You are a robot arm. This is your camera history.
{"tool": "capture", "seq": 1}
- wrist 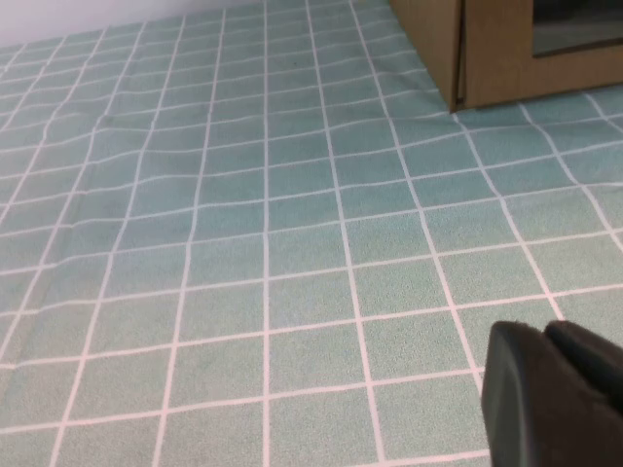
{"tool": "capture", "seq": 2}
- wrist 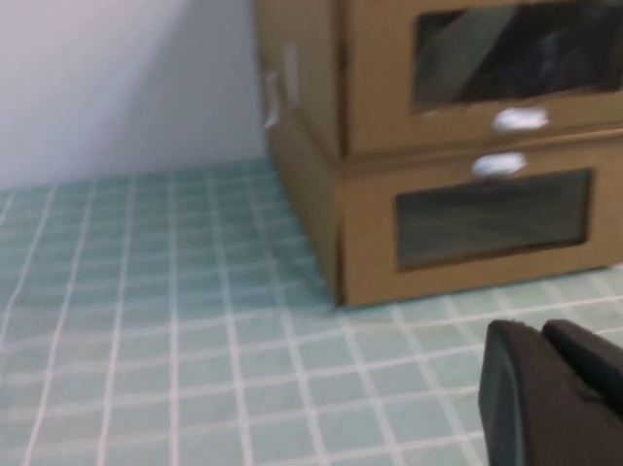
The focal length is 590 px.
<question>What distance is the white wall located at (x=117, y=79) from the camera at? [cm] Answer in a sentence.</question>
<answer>The white wall located at (x=117, y=79) appears at a camera distance of 69.2 cm.</answer>
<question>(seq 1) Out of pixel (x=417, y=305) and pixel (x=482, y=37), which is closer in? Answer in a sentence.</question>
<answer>Of pixel (x=417, y=305) and pixel (x=482, y=37), the shallower in depth is pixel (x=417, y=305).</answer>
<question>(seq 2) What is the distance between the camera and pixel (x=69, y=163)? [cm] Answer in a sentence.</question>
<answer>The estimated depth of pixel (x=69, y=163) from the camera is 73.7 cm.</answer>
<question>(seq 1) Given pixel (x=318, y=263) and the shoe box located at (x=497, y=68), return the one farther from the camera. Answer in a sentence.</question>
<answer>Of pixel (x=318, y=263) and the shoe box located at (x=497, y=68), the one with the larger depth is the shoe box located at (x=497, y=68).</answer>
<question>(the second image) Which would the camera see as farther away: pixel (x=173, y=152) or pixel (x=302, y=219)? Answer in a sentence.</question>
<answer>Of the pair pixel (x=173, y=152) and pixel (x=302, y=219), the one farther out is pixel (x=173, y=152).</answer>
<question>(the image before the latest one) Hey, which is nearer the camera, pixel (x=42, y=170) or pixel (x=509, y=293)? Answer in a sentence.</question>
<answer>Between pixel (x=42, y=170) and pixel (x=509, y=293), the one more in the foreground is pixel (x=509, y=293).</answer>
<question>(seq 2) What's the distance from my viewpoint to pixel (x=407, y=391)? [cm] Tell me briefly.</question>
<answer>The distance between the lens and pixel (x=407, y=391) is 43.2 cm.</answer>
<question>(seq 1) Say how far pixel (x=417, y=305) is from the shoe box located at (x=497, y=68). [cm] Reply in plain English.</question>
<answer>Straight-line distance, pixel (x=417, y=305) to the shoe box located at (x=497, y=68): 20.2 cm.</answer>
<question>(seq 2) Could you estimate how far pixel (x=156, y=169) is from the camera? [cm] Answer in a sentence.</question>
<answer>From the look of it, pixel (x=156, y=169) is 76.3 cm from the camera.</answer>
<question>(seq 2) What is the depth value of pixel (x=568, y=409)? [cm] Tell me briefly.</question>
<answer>The photo places pixel (x=568, y=409) at a depth of 8.3 cm.</answer>
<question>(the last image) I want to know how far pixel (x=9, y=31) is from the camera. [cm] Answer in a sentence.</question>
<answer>Relative to the camera, pixel (x=9, y=31) sits at a depth of 64.2 cm.</answer>
